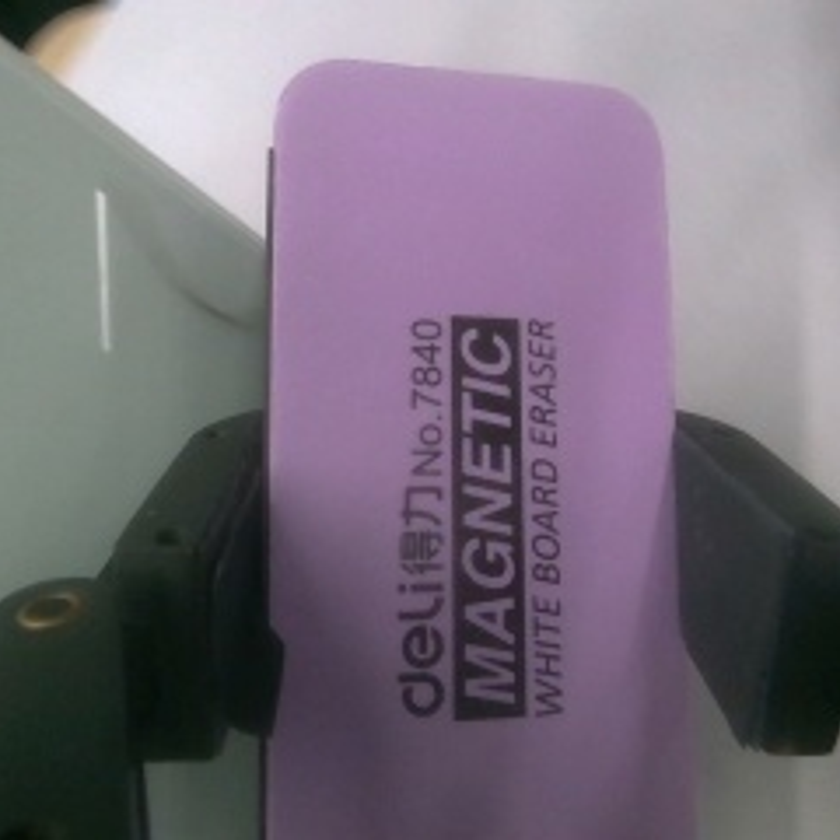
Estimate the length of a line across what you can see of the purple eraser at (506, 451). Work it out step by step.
Real size ≈ 4.3 cm
Endpoints: (271, 451), (666, 451)
Apparent size = 666 − 271 = 395 px
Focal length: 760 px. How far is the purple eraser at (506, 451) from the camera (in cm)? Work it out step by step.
Distance = focal length × real size ÷ apparent size = 760 × 4.3 ÷ 395 = 8.3 cm
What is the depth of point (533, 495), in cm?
8.1
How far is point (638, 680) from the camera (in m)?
0.08
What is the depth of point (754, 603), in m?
0.07
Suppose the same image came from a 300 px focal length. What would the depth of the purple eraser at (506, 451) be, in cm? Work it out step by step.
Distance = focal length × real size ÷ apparent size = 300 × 4.3 ÷ 395 = 3.3 cm
